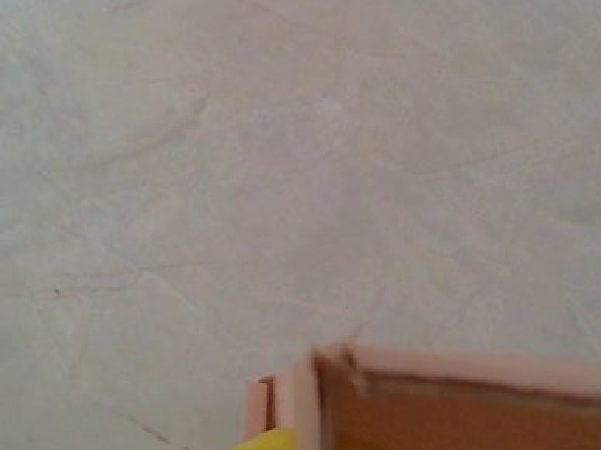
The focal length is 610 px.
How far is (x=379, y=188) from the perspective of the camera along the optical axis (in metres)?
0.247

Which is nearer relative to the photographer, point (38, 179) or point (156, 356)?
point (156, 356)

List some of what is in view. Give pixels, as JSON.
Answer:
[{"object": "paper box", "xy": [559, 438]}]

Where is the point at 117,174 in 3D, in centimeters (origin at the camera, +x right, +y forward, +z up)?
(-7.0, 23.5, 1.9)

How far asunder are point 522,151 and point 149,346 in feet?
0.584

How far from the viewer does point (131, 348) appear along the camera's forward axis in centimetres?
19.9

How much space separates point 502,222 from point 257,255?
0.330 feet

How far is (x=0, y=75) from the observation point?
0.254 metres

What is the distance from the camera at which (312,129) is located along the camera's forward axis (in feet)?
0.852

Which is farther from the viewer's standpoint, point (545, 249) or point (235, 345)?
point (545, 249)

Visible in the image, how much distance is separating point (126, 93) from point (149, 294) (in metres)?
0.094

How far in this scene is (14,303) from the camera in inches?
7.96

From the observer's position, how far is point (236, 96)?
0.866 ft

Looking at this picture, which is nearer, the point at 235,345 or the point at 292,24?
the point at 235,345

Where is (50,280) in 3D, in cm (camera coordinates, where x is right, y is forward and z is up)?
(-8.6, 20.8, -1.9)

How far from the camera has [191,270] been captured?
217 millimetres

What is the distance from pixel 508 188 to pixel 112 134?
0.165 m

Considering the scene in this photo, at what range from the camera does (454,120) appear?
27.3 centimetres
